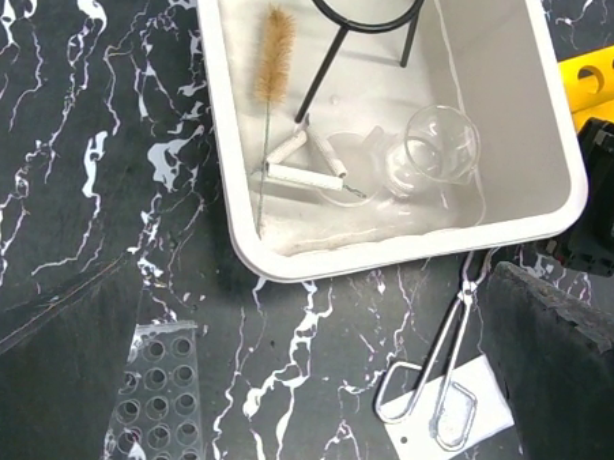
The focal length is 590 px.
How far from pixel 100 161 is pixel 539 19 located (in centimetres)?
32.7

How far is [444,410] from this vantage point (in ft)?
1.511

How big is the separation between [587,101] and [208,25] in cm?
27.9

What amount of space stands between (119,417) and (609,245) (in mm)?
352

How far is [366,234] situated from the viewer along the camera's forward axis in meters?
0.469

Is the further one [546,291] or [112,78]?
[112,78]

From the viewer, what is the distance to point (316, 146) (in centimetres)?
45.2

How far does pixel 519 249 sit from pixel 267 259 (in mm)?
267

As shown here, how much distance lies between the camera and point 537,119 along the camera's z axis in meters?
0.371

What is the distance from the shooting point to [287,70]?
0.449 meters

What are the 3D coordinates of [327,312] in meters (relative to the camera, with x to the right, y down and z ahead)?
(0.016, 0.063, 0.460)

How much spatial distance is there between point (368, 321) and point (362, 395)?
55 mm

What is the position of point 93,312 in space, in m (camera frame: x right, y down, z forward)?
(-0.044, 0.017, 0.122)

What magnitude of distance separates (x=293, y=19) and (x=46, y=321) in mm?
433

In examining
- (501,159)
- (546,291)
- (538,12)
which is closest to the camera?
(546,291)

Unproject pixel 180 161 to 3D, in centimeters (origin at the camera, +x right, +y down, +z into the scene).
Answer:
(-9.8, -5.4, 45.9)

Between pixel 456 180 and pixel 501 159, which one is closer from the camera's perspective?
pixel 501 159

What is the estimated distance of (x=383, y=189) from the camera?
47.6 cm

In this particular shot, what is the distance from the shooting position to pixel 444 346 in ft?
1.541

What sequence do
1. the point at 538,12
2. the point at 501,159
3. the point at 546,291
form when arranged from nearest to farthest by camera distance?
1. the point at 546,291
2. the point at 538,12
3. the point at 501,159

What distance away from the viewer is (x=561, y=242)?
15.38 inches

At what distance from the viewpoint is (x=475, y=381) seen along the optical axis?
46.8 cm

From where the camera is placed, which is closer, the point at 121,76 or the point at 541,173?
the point at 541,173
